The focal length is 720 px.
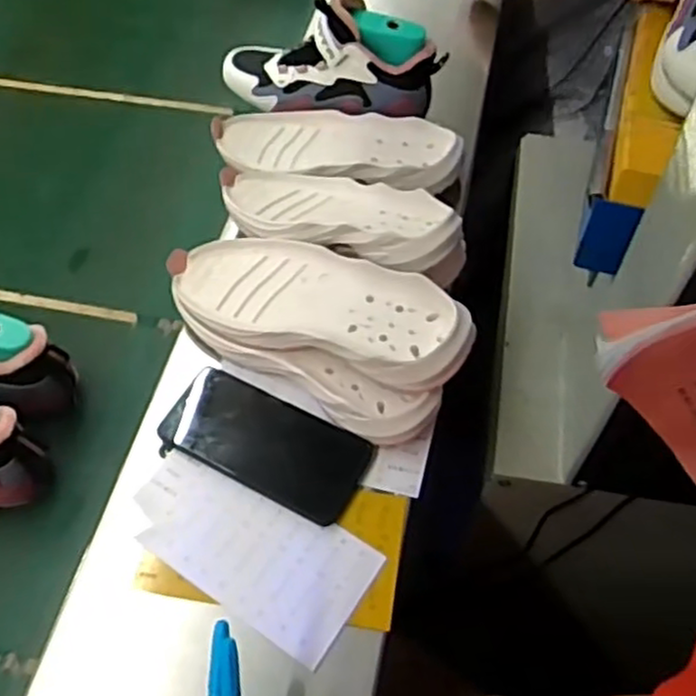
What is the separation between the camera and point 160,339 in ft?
2.220

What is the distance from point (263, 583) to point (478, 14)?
733 millimetres

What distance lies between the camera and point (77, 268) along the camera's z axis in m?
0.737

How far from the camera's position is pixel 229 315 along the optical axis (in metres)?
0.626

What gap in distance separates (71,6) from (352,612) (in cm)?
88.3

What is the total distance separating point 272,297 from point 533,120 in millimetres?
607

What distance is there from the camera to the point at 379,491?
56.9 centimetres

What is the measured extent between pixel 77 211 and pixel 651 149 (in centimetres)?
56.5

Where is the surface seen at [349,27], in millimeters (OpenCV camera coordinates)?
(1, -311, 701)

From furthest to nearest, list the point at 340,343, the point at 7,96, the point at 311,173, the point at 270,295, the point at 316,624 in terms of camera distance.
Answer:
the point at 7,96 → the point at 311,173 → the point at 270,295 → the point at 340,343 → the point at 316,624

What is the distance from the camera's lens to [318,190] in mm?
687

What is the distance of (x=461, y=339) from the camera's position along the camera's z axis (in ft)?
1.758

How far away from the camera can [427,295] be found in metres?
0.571

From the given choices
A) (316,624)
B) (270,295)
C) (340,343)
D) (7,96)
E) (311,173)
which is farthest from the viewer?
(7,96)

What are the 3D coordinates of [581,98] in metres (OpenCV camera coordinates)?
(0.314, -0.334, 0.969)

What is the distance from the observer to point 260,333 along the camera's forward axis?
600 millimetres

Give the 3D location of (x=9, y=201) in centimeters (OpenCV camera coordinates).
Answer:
(-36.0, -15.6, 76.8)

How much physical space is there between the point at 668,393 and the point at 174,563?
36.4 cm

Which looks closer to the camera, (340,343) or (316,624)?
(316,624)

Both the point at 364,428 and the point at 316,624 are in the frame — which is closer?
the point at 316,624

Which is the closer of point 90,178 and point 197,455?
point 197,455

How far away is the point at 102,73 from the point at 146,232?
1.098ft

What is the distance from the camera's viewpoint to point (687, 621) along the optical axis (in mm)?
758
